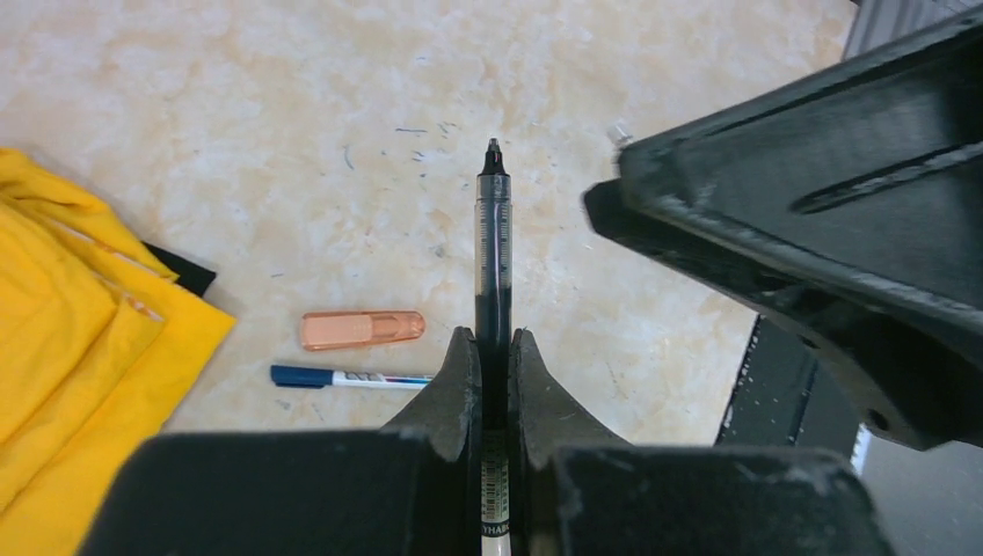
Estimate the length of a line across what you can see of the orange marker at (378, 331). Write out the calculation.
Actual span ≈ 8.4 cm
Edges: (300, 331), (423, 331)
Span in the image = 423 − 300 = 123 px
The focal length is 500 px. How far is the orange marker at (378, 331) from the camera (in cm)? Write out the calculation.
Distance from the camera = focal length × actual span / span in the image = 500 × 8.4 / 123 = 34.1 cm
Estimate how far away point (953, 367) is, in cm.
13.1
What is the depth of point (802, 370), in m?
0.421
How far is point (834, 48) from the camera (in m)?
0.507
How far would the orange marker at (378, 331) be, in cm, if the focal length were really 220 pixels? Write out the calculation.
Distance from the camera = focal length × actual span / span in the image = 220 × 8.4 / 123 = 15.0 cm
